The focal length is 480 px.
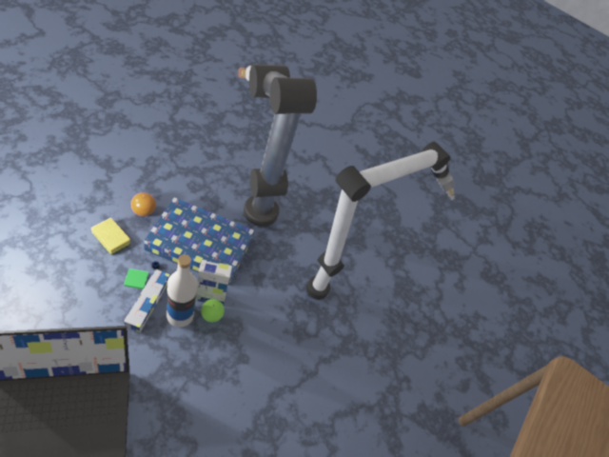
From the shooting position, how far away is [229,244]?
60.55 inches

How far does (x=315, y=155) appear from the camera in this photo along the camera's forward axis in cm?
195.9

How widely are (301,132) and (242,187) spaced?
1.372ft

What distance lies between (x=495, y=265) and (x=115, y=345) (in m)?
1.365

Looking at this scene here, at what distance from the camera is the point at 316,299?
1.548 m

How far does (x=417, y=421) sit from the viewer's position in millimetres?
1390

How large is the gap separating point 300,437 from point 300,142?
1151 millimetres

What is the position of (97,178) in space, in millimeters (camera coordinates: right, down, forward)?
(-705, -170, 1635)

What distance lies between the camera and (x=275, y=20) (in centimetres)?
250.0

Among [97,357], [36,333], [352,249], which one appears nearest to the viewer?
[36,333]

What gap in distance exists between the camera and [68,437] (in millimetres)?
1149

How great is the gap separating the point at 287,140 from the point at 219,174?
472 millimetres

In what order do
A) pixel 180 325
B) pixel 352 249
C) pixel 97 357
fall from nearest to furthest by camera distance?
pixel 97 357 → pixel 180 325 → pixel 352 249

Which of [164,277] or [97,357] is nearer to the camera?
[97,357]

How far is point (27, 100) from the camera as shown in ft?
5.807

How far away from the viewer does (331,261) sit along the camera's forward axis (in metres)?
1.391

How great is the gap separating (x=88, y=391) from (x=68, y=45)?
4.867ft

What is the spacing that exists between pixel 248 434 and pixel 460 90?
2.021 metres

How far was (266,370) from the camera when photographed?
1374mm

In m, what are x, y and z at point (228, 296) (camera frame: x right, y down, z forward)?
(-0.234, 0.211, 1.486)

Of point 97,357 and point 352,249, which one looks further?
point 352,249

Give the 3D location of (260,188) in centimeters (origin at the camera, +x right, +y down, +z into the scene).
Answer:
(-14.1, -12.6, 153.1)

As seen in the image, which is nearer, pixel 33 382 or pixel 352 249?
pixel 33 382
